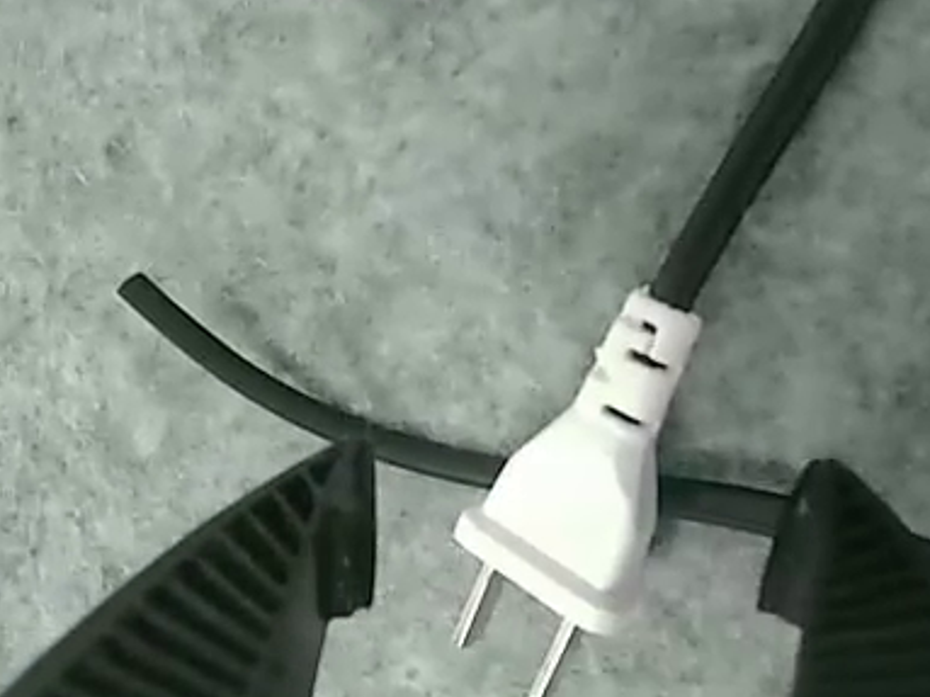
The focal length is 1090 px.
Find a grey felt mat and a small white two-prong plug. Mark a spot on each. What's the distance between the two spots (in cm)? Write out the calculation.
Grey felt mat: pixel (35, 159), depth ≈ 19.1 cm
Small white two-prong plug: pixel (571, 503), depth ≈ 13.1 cm
Difference across the image ≈ 10.1 cm
Depth difference = 19.1 − 13.1 = 6.0 cm
Distance = √(difference across the image² + depth difference²) = √(10.1² + 6.0²) = 11.7 cm
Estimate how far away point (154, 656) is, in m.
0.095
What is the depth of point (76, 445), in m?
0.195
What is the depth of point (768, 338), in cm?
13.1
